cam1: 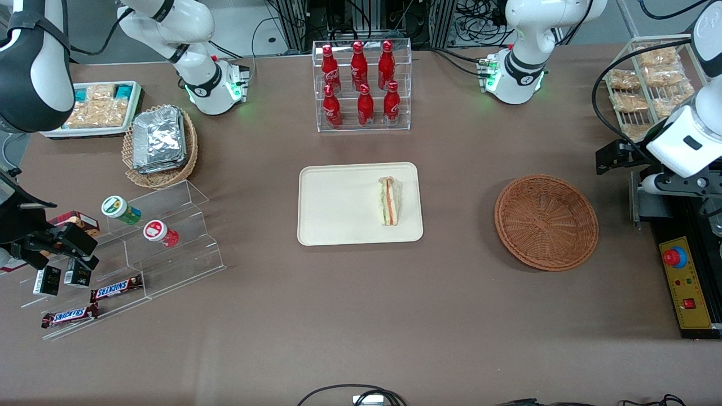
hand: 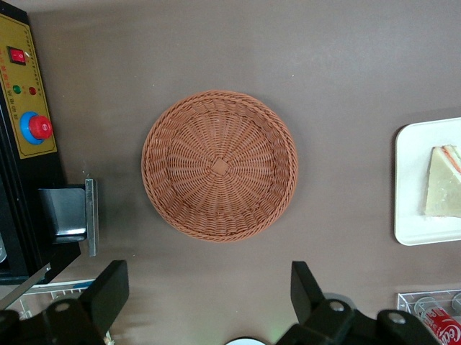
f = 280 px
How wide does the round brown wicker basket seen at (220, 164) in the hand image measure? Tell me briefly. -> About 28.9cm, judging by the image.
